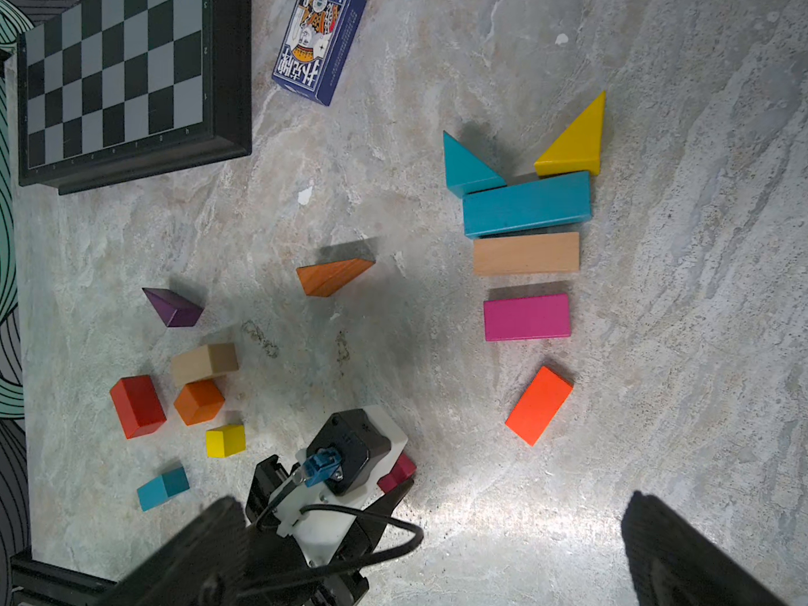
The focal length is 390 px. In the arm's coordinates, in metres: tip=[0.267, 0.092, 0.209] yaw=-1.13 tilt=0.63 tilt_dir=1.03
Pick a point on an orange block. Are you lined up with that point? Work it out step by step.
Orange block: pixel (544, 397)
Spot straight below the gripper: (535, 418)
Error right in the image: about 0.007 m
Error up in the image: about 0.014 m
Image right, in the arm's axes = (cos(yaw), sin(yaw)) = (cos(-1.13), sin(-1.13)) = (0.427, -0.904)
Image up, in the arm's axes = (-sin(yaw), cos(yaw)) = (0.904, 0.427)
Move = error right * image right + error up * image up = 0.007 * (0.427, -0.904) + 0.014 * (0.904, 0.427) = (0.016, 0.000) m
Goal = tip + move = (0.267, 0.092) + (0.016, 0.000) = (0.283, 0.092) m
Length of the move = sqrt(0.016^2 + 0.000^2) = 0.016 m
Lined up (within 0.02 m)? 0.016 < 0.02, so yes
